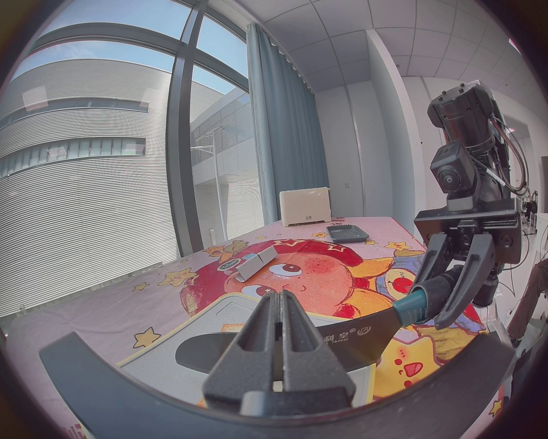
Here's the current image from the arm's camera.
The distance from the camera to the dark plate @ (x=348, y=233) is 44.2 cm.
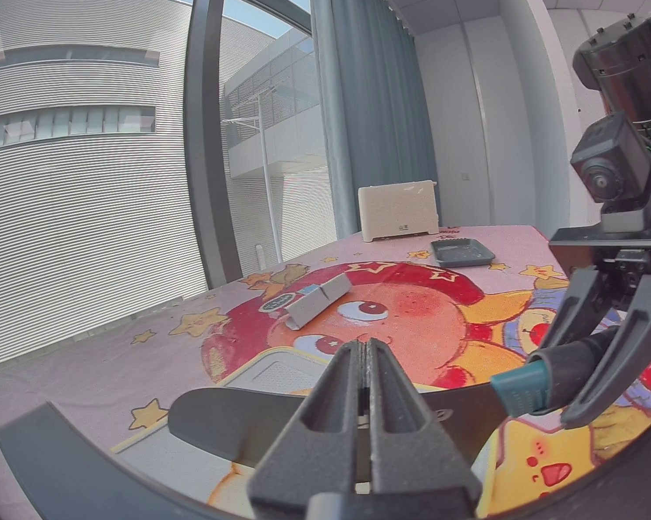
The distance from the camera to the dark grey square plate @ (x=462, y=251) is 41.6 cm.
